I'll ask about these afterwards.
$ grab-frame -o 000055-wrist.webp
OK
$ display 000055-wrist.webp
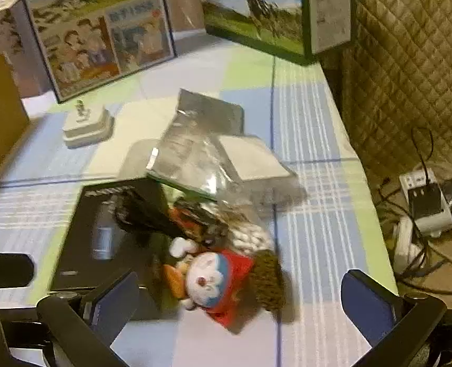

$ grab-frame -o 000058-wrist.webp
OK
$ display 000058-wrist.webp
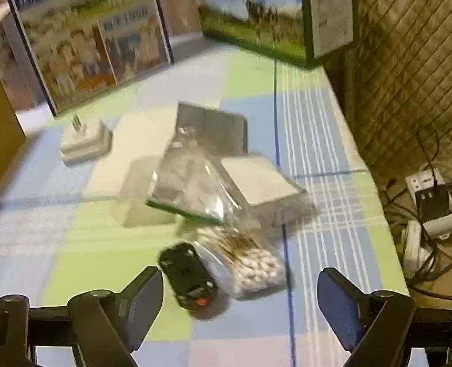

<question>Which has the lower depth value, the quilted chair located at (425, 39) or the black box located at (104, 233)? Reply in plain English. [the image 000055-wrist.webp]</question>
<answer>Should be the black box.</answer>
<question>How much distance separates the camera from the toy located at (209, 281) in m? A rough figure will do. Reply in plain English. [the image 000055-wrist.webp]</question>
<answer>I'd say 0.26 metres.</answer>
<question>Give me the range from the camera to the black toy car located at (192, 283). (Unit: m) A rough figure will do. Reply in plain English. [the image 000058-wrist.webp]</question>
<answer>Its depth is about 0.30 metres.</answer>
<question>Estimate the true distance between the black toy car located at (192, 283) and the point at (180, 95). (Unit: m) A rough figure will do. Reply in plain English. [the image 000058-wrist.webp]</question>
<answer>Estimated: 0.34 metres.</answer>
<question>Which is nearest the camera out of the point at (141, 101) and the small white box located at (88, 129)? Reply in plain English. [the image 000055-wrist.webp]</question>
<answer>The small white box located at (88, 129) is closer.</answer>
